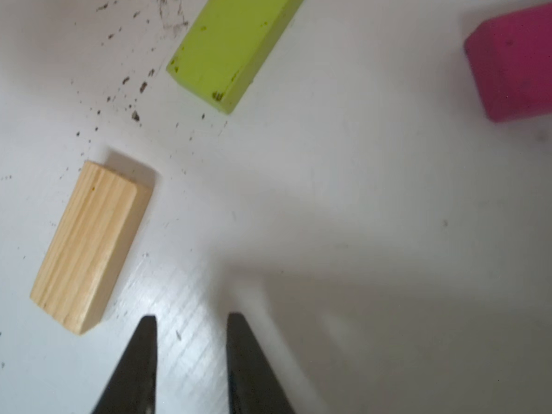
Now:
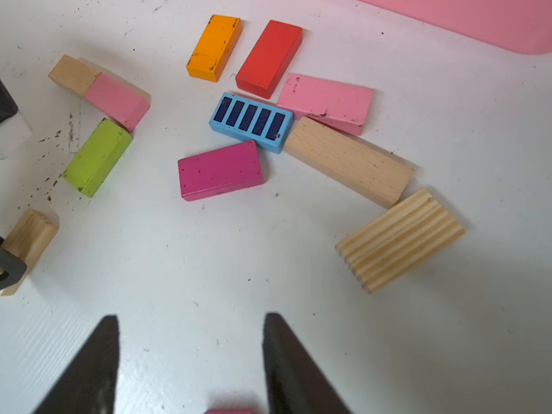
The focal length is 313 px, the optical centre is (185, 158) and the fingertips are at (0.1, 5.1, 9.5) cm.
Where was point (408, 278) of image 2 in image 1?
out of view
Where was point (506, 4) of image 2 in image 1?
out of view
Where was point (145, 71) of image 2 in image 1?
out of view
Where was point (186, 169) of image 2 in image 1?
[520, 40]
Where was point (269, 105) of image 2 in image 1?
out of view
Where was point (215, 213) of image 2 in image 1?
out of view
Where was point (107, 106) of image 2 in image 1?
out of view
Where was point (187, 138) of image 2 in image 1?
out of view
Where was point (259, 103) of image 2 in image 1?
out of view
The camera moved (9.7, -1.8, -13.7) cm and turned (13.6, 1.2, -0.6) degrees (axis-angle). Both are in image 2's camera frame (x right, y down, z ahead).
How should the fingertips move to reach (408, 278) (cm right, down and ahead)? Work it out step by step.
In image 1: out of view, so can't triangulate
Depth by eye ~ 18.4 cm
Right of the camera ~ 13.1 cm
Down from the camera ~ 6.6 cm
Offset = (right, down, depth) - fingertips = (13.1, 6.6, 18.4) - (0.1, 5.1, 9.5) = (13.0, 1.5, 8.9) cm
Between the fingers? no
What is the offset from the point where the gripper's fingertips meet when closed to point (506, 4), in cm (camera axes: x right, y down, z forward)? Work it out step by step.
In image 1: out of view, so can't triangulate
Depth by eye ~ 19.6 cm
Right of the camera ~ 20.1 cm
Down from the camera ~ -9.0 cm
Offset = (right, down, depth) - fingertips = (20.1, -9.0, 19.6) - (0.1, 5.1, 9.5) = (20.0, -14.1, 10.1) cm
Between the fingers? no
